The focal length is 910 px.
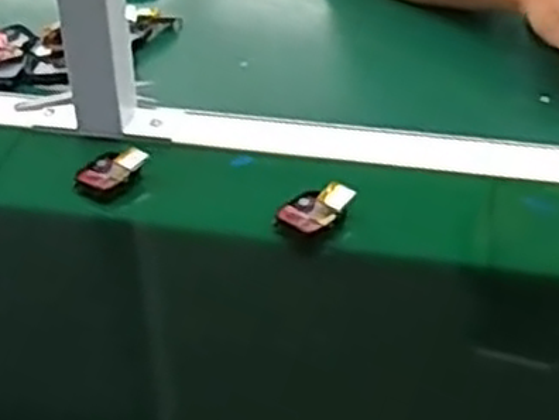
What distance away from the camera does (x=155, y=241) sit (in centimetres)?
81.2

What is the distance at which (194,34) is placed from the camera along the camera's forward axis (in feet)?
2.84

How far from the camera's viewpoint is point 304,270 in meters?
0.86

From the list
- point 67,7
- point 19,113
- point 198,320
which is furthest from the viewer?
point 198,320

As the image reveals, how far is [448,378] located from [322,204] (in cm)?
56.5

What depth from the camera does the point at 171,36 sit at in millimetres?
860

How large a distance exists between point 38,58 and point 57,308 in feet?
0.73

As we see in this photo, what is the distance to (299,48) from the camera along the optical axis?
2.903 feet

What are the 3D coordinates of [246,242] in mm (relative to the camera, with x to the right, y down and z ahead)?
(-31, 30, 838)

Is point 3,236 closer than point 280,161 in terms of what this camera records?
No

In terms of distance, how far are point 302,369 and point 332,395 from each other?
43 millimetres

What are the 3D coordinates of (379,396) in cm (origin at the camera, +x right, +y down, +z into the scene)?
(10.0, 18.9, 92.5)

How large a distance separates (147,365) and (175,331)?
0.147 ft

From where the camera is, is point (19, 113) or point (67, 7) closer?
point (67, 7)

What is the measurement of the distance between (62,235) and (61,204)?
0.286ft

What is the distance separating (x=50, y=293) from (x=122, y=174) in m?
0.19

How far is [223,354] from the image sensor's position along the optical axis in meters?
0.87

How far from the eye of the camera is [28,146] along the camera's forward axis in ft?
2.37

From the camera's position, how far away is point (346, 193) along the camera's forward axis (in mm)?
636

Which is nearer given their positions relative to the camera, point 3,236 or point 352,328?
point 3,236

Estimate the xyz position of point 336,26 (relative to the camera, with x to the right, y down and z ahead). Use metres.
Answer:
(0.053, -0.176, 0.906)

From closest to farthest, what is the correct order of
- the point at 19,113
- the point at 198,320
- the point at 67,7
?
the point at 67,7 < the point at 19,113 < the point at 198,320

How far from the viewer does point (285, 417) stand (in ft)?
2.95
